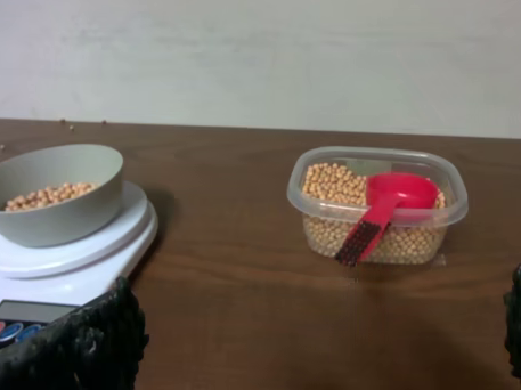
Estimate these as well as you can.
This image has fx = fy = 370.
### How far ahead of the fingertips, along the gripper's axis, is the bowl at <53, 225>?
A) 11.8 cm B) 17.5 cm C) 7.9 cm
B

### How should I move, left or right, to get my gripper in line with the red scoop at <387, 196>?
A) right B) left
A

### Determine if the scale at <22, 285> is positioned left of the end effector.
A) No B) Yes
B

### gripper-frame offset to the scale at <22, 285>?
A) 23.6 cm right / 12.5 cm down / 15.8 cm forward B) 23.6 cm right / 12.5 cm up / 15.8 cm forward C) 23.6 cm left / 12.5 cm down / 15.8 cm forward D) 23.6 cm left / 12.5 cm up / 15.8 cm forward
C

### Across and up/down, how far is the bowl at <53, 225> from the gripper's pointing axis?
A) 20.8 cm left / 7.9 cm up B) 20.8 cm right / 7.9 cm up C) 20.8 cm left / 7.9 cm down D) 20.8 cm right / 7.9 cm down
C

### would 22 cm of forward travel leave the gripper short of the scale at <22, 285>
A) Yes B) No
B

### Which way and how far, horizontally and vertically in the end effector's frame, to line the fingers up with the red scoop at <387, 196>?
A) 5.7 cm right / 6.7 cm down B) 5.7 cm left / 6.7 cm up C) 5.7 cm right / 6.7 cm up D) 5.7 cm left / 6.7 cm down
A

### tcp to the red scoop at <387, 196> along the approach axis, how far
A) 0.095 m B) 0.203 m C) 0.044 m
B

